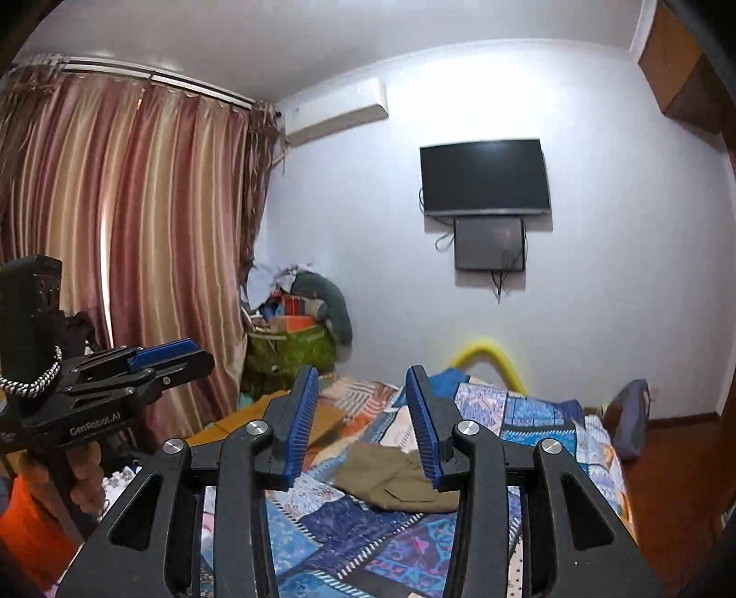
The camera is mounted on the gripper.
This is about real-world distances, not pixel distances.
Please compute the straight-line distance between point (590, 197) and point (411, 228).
I get 1.14 m.
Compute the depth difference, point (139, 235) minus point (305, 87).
Close to -0.60 m.
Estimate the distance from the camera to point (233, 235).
It's about 1.91 m away.
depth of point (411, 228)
I'd estimate 1.68 m.
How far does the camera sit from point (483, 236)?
Close to 1.41 m.
